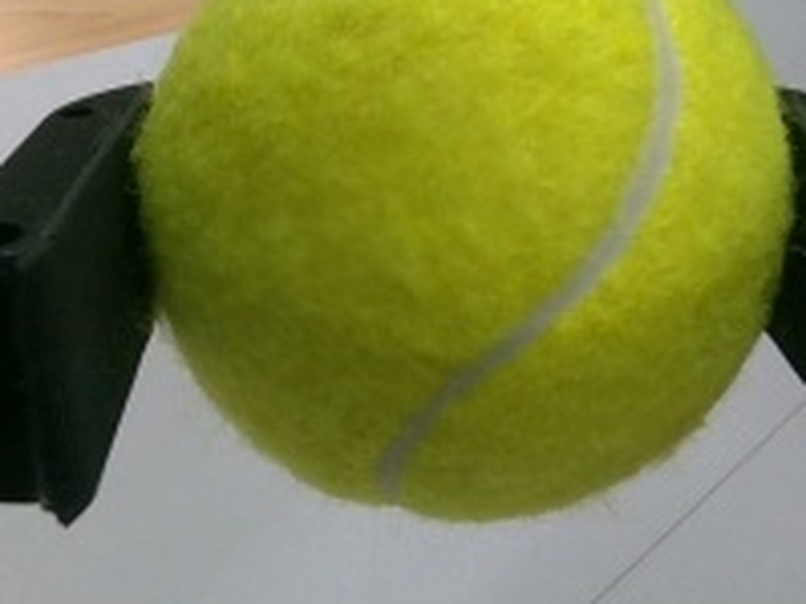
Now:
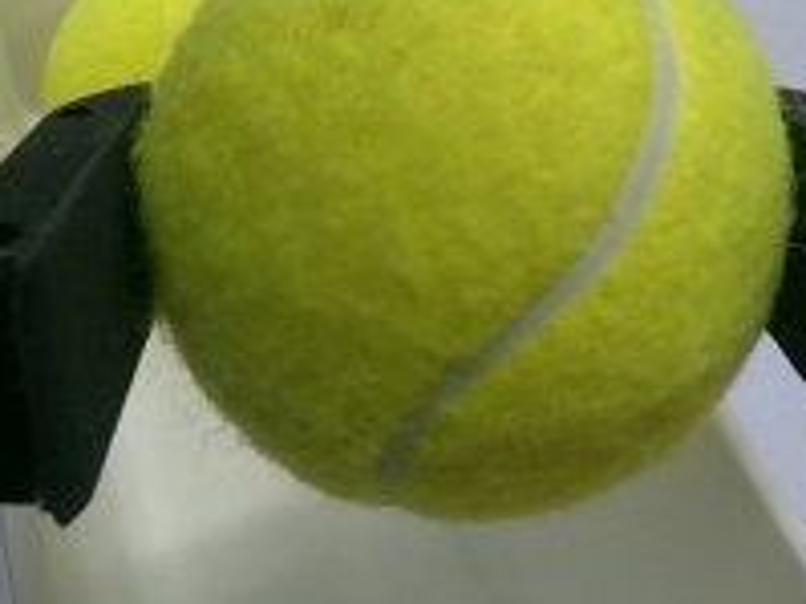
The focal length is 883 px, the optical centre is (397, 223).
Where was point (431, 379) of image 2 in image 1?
moved
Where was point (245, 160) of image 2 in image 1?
moved
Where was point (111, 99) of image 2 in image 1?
on the gripper
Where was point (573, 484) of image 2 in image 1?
on the gripper
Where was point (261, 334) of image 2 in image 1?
on the gripper
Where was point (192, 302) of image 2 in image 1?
on the gripper
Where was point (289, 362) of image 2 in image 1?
on the gripper
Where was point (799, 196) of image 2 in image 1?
on the gripper
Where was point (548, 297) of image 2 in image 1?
moved
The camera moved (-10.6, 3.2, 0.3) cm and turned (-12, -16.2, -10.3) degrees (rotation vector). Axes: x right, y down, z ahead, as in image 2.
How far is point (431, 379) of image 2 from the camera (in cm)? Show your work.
Match in image 1: it moved, so can't triangulate
Estimated depth ≈ 7.7 cm
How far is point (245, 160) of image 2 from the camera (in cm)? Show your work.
Match in image 1: it moved, so can't triangulate
Estimated depth ≈ 8.2 cm
